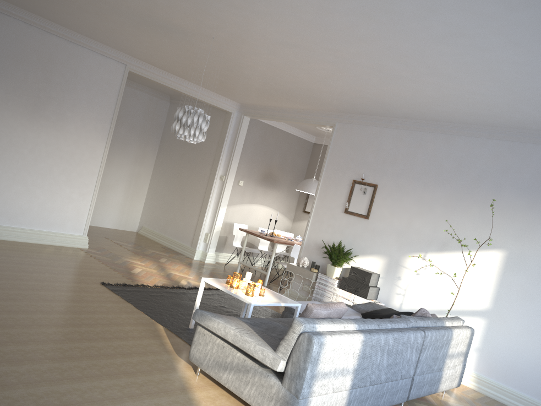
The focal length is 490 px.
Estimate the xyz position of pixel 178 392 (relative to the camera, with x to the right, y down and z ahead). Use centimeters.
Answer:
(-62, 127, 325)

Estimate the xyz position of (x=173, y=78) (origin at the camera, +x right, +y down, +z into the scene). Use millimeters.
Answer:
(-1474, -1881, 7414)

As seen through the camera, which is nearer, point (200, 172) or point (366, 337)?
point (366, 337)

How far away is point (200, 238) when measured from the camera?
8452mm

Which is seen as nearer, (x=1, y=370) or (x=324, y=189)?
(x=1, y=370)

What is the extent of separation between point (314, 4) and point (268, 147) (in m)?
5.79

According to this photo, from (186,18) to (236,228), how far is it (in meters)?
4.63

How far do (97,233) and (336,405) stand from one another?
6.32m

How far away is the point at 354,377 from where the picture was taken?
10.8 ft

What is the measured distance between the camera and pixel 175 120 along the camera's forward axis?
477 centimetres

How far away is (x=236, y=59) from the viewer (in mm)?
5453

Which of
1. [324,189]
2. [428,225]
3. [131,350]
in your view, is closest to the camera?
[131,350]

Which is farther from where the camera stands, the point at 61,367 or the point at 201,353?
the point at 201,353

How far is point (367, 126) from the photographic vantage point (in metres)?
6.62

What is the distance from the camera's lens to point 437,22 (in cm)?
317

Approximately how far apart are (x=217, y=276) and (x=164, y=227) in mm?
2159

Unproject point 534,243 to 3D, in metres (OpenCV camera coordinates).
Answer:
(2.71, 0.41, 4.99)

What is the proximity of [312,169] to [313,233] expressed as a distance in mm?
3206

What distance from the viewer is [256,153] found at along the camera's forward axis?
29.4 feet

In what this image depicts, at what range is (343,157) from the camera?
22.3 feet

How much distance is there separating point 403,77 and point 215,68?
2.59 metres

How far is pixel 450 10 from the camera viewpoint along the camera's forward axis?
9.67ft

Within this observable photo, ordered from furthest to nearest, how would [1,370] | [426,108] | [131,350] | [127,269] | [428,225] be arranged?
[127,269]
[428,225]
[426,108]
[131,350]
[1,370]
